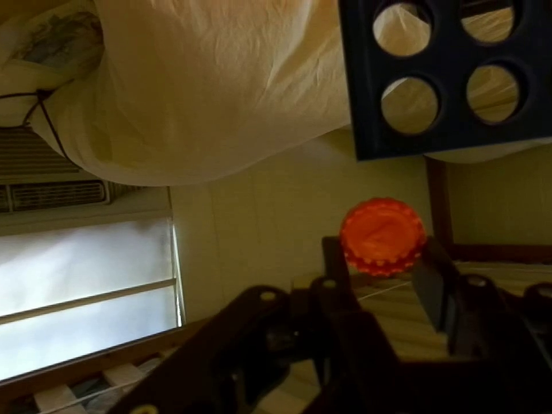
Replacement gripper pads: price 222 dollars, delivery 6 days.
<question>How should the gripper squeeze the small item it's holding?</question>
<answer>Gently</answer>
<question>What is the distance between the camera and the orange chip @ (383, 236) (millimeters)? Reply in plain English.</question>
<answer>I'd say 158 mm.</answer>
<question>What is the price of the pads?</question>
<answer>The pads cost 222 dollars.</answer>
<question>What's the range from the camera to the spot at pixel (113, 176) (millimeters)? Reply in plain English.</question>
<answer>Roughly 664 mm from the viewpoint.</answer>
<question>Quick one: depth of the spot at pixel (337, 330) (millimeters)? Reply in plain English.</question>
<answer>That's 96 mm.</answer>
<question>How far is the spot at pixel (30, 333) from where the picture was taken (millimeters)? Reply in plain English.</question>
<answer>1134 mm.</answer>
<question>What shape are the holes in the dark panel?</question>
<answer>Round</answer>
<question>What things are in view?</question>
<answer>A gripper, an orange disc with a bumpy edge, a dark panel with round holes, pale plastic-like sheeting, a vent and a bright window are in view.</answer>
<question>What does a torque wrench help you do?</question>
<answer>It helps you tighten a bolt or nut to a set amount of torque.</answer>
